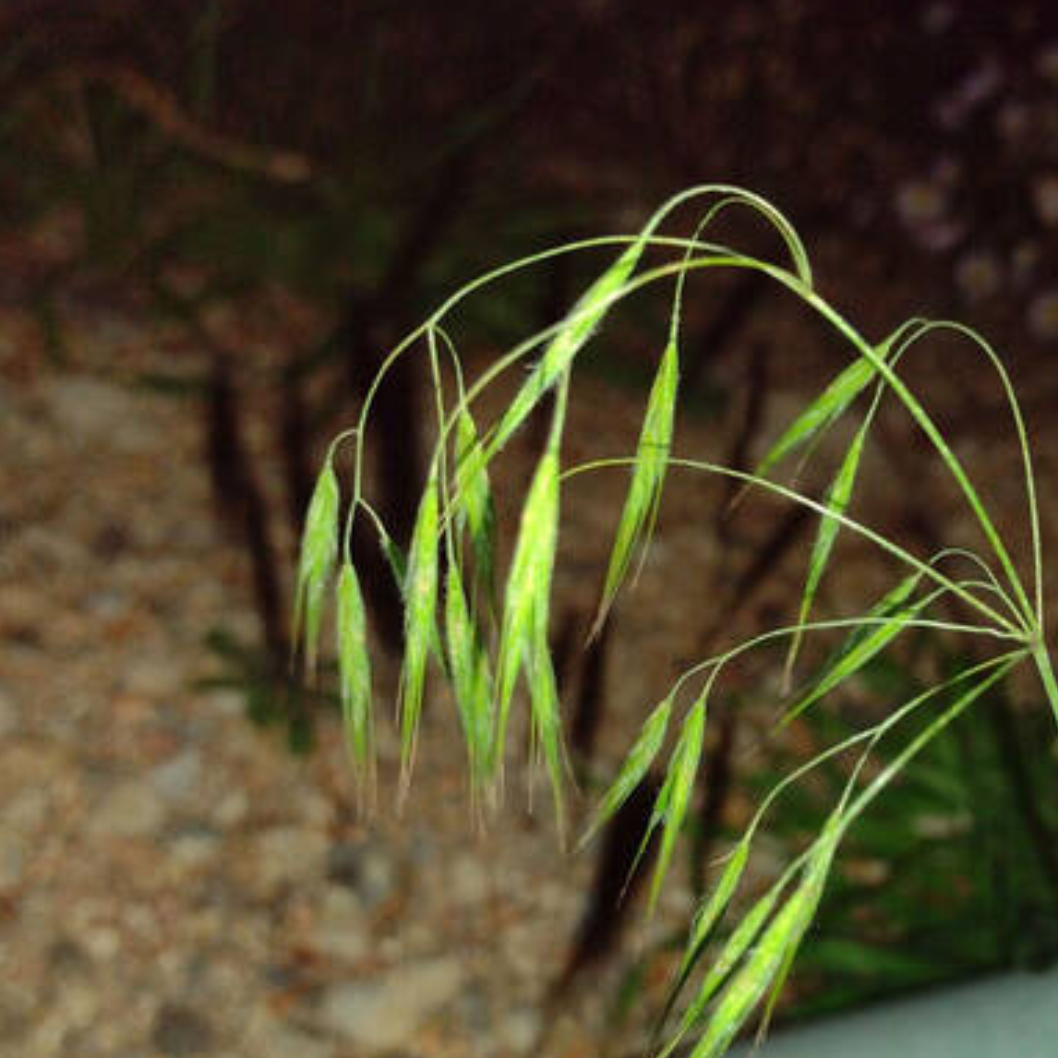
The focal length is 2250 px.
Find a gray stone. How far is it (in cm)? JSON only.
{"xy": [391, 1001], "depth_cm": 49.0}
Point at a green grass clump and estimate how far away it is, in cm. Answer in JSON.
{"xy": [1006, 835], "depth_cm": 50.2}
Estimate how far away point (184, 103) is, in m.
0.662
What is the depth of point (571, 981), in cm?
49.9
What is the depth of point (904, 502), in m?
0.628
